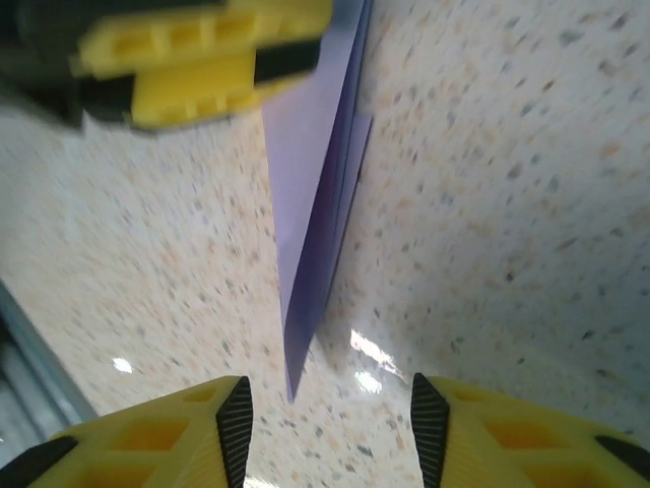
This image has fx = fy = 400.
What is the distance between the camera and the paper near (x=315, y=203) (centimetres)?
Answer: 13.8 centimetres or so.
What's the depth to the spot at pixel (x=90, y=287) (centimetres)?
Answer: Close to 22.0 centimetres.
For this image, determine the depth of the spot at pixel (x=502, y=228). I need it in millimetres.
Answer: About 106 millimetres.
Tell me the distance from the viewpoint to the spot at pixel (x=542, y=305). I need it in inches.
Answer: The camera is 4.0 inches from the spot at pixel (x=542, y=305).
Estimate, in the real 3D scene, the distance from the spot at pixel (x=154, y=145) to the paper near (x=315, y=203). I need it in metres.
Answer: Somewhere around 0.098 metres.
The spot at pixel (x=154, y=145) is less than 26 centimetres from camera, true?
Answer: Yes
